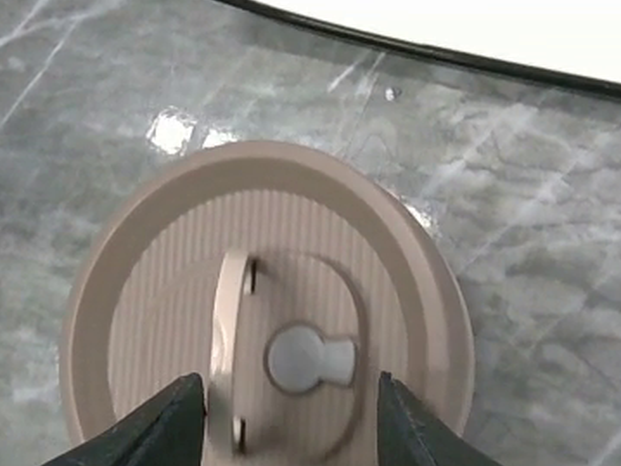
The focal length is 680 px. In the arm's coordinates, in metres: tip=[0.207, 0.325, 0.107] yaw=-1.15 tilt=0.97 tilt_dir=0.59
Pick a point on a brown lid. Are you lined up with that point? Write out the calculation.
Brown lid: pixel (291, 333)
Going straight down, the gripper lands at: (313, 391)
Offset right in the picture ≈ -0.005 m
Offset up in the picture ≈ 0.014 m
Picture right, in the arm's axes = (cos(yaw), sin(yaw)) = (cos(-1.15), sin(-1.15)) = (0.408, -0.913)
Picture up, in the arm's axes = (-sin(yaw), cos(yaw)) = (0.913, 0.408)
Move = offset right × picture right + offset up × picture up = -0.005 × (0.408, -0.913) + 0.014 × (0.913, 0.408) = (0.011, 0.010) m
Target = tip + move = (0.207, 0.325) + (0.011, 0.010) = (0.218, 0.335) m
Length of the move = √(0.011² + 0.010²) = 0.015 m
Lined up (within 0.02 m)? 0.015 < 0.02, so yes
